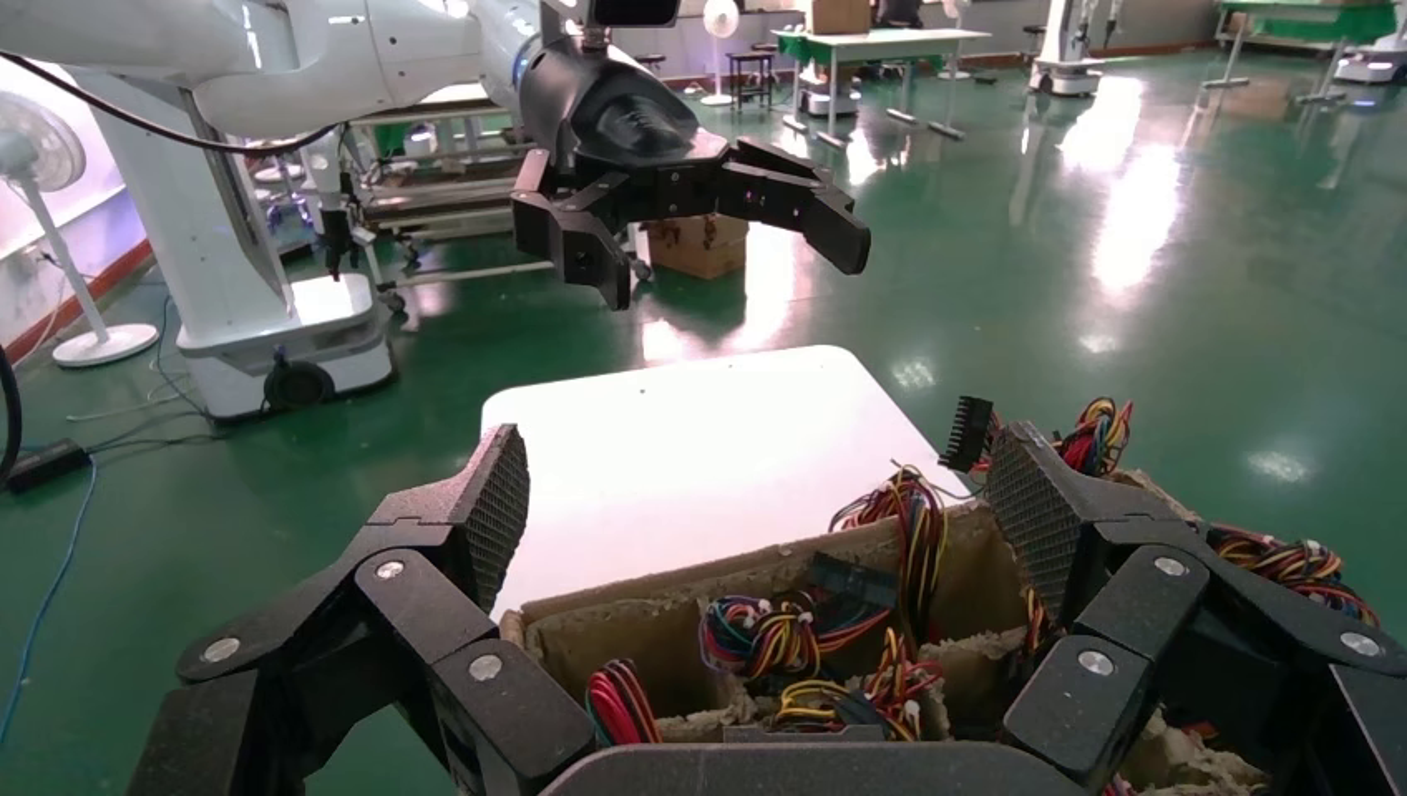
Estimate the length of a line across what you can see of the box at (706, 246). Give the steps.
Actual size ≈ 46.5 cm
Edges: (649, 246), (745, 246)
Size in pixels = 745 − 649 = 96 px
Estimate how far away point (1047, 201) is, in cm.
400.1
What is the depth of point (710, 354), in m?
2.711
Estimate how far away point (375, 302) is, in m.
2.504
